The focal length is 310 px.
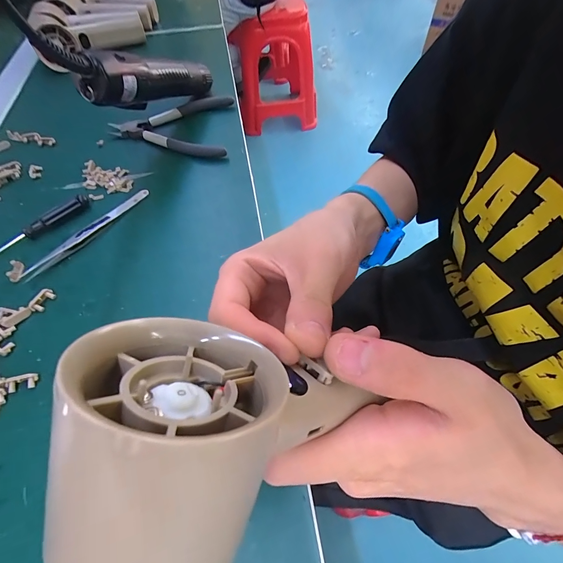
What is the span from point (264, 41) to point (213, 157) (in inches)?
52.88

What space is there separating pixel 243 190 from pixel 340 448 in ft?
0.854

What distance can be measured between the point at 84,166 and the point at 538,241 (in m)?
0.415

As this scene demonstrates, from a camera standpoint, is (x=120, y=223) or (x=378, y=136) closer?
(x=120, y=223)

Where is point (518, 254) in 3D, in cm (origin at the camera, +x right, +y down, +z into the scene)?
(17.2, -2.0, 22.3)

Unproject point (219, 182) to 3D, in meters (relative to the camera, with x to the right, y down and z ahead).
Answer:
(-0.065, -0.104, 0.322)

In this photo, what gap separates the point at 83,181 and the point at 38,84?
7.78 inches

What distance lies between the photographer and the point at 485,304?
0.255 m

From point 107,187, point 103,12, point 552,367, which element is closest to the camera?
point 552,367

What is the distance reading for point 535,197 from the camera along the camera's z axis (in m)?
0.205

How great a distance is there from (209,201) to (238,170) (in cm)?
4.9

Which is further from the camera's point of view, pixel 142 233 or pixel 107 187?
pixel 107 187

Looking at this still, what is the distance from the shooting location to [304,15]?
1.238m

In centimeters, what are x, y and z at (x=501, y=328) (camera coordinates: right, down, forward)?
(17.6, 3.8, 24.5)

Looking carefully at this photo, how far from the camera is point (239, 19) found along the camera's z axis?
1.166 metres

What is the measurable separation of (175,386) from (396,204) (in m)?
0.276

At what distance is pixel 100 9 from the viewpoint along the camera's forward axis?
47.7 centimetres

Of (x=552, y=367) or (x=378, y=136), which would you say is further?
(x=378, y=136)

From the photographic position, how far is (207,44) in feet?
1.802

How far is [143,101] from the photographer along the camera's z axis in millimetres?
302

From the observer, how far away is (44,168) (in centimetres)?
33.2

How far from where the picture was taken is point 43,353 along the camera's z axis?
0.725 feet

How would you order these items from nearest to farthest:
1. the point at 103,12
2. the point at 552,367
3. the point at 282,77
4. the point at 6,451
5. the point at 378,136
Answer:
1. the point at 6,451
2. the point at 552,367
3. the point at 378,136
4. the point at 103,12
5. the point at 282,77
